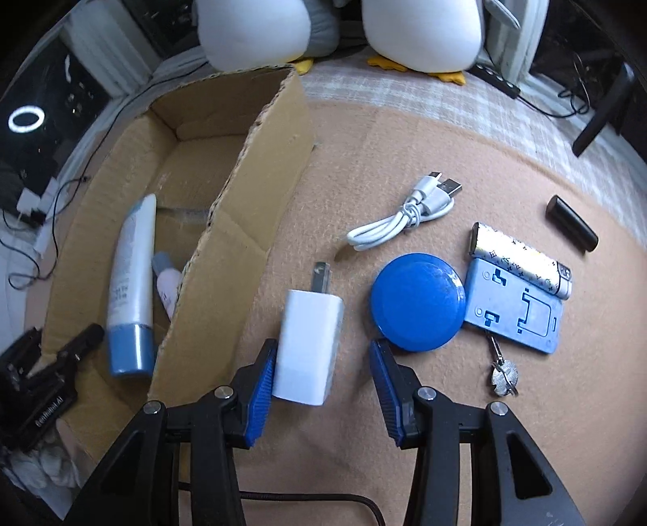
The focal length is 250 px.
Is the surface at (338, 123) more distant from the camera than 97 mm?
Yes.
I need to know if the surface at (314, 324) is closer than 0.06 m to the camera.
No.
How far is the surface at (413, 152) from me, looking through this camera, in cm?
15.1
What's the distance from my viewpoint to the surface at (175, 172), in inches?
7.0
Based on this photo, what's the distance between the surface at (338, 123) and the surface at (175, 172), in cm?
14.6
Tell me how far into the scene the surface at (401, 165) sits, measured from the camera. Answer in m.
0.149
